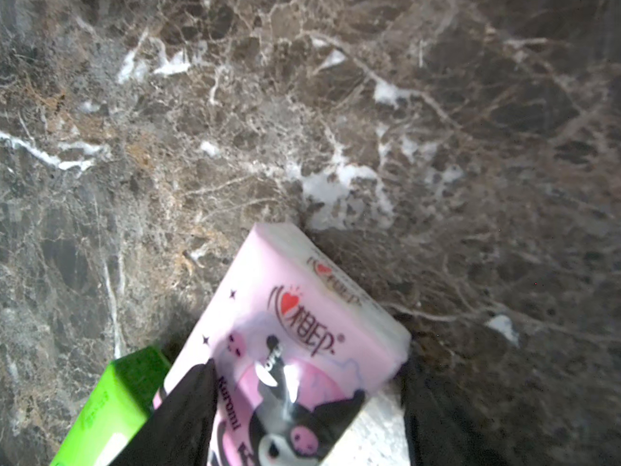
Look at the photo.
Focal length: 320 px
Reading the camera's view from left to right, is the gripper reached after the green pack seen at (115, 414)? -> Yes.
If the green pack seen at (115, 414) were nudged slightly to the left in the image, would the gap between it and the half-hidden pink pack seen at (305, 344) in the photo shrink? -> No.
